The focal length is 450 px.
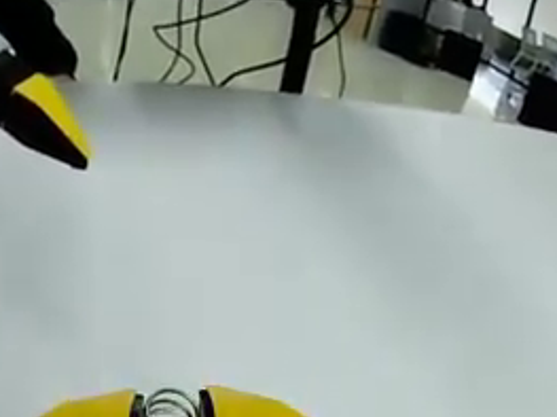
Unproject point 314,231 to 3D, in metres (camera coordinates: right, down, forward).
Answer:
(0.025, 0.016, 0.311)

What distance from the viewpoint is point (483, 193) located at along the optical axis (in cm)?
44.1

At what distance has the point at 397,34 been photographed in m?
4.646

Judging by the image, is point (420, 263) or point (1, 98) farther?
point (420, 263)

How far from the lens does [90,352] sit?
7.32 inches

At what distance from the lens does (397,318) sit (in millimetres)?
260

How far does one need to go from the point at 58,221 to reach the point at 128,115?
6.65 inches

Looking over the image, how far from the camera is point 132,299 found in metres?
0.220

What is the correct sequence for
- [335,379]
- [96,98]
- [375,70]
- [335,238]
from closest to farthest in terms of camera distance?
[335,379] → [335,238] → [96,98] → [375,70]

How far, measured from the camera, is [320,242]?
0.303 meters

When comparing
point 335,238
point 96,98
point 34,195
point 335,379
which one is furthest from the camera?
point 96,98

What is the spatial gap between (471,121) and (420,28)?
4.519 m

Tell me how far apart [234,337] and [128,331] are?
0.052 m

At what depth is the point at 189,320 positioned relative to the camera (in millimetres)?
220

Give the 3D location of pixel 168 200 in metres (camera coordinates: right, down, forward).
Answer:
(-0.074, -0.006, 0.298)

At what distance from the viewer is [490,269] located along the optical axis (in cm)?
32.9

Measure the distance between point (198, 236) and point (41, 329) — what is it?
0.116 meters

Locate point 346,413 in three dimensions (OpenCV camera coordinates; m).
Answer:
(0.037, 0.096, 0.198)

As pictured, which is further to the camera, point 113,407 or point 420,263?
point 420,263

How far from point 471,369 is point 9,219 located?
0.966 ft

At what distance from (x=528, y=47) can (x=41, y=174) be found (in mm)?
5855

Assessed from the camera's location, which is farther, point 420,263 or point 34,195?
point 420,263

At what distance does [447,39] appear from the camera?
463.3 cm
